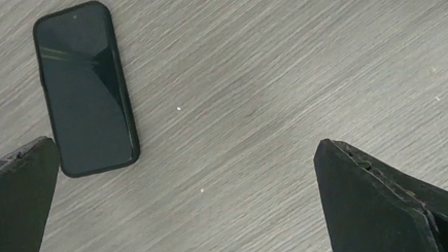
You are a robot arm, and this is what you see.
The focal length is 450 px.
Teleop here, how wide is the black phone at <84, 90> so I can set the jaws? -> 7.6 centimetres
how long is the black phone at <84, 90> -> 15.0 centimetres
